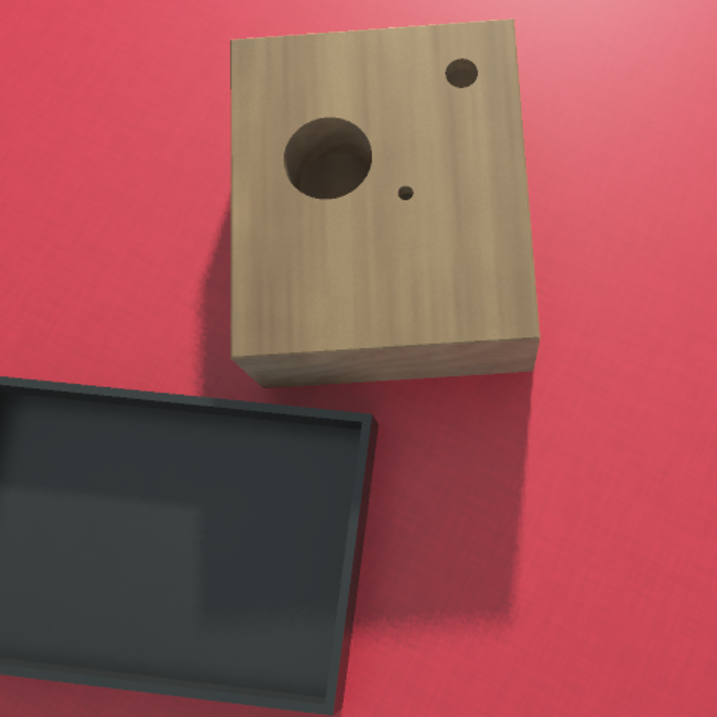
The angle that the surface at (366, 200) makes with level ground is 0 degrees.
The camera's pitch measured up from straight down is 16 degrees.
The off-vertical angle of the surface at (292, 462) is 90 degrees.
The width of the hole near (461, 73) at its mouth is 1 centimeter.
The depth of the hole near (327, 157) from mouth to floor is 2 centimeters.
